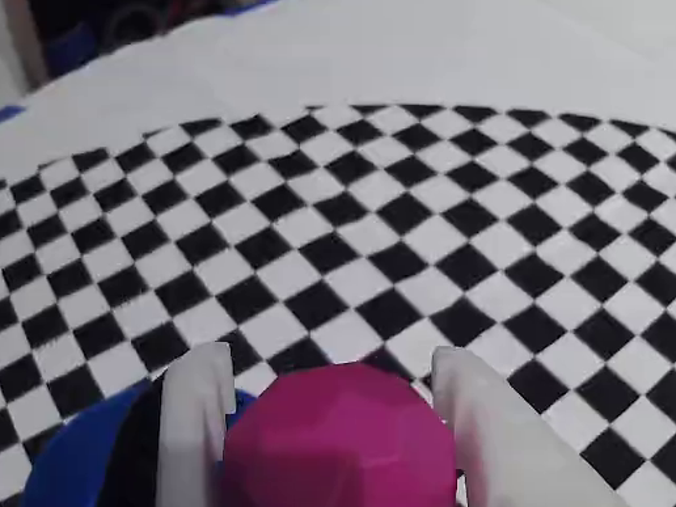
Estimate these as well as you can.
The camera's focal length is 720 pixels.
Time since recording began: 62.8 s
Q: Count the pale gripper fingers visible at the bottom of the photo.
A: Two fingers
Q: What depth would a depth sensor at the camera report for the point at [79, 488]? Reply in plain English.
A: 21.9 cm or so.
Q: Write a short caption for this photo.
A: Gripper above a checkered surface
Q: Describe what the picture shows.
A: Two pale gripper fingers are on either side of a magenta object, with a rounded blue object nearby and a black-and-white checkered surface beyond.
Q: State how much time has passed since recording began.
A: 62.8 seconds have passed since recording began.
